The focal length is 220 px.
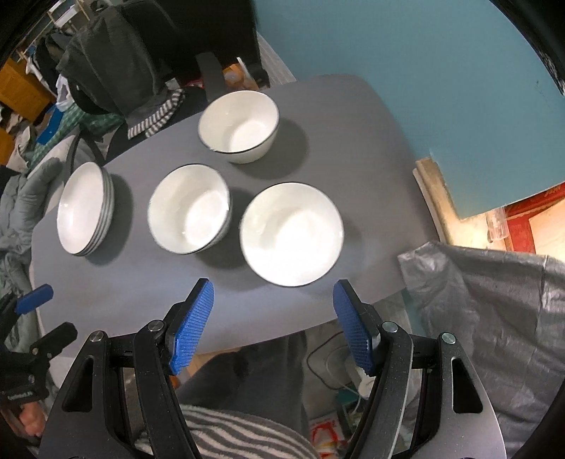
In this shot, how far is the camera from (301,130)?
310 millimetres

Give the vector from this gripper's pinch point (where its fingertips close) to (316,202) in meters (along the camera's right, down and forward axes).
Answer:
(0.048, -0.067, 0.114)

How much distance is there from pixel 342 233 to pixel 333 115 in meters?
0.212

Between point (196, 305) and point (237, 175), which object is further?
point (237, 175)

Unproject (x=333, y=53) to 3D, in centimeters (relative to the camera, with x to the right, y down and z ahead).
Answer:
(13.3, -39.0, 35.5)

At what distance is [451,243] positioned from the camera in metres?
0.229

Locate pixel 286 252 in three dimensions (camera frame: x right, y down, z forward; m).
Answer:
(0.017, 0.030, 0.278)

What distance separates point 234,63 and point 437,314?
1288 mm

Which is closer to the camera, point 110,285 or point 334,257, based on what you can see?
point 334,257

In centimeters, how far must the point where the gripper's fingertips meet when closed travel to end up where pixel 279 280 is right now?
10.2

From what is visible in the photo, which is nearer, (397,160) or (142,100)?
(397,160)

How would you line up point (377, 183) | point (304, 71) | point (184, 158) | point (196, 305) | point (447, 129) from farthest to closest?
point (304, 71), point (184, 158), point (377, 183), point (447, 129), point (196, 305)

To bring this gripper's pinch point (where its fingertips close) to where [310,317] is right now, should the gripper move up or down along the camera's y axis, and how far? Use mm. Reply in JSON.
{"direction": "down", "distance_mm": 79}

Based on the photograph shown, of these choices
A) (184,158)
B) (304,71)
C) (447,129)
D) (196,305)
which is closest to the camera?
(196,305)

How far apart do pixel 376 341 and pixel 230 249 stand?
0.245m

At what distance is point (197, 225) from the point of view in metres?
0.292

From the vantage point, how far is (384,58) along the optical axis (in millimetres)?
233

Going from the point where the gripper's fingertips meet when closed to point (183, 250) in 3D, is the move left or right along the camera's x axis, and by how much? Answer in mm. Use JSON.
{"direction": "left", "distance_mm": 115}

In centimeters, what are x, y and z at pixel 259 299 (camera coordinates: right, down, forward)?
(-1.9, 9.2, 27.7)

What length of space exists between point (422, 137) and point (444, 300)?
0.811ft

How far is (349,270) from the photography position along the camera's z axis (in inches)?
10.76

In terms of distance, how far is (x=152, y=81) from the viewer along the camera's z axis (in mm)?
530

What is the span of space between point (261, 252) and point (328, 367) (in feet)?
3.005

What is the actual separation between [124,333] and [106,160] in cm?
65.9

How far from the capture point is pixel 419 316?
274 millimetres

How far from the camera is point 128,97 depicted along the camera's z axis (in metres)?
0.537

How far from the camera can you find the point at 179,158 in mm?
322
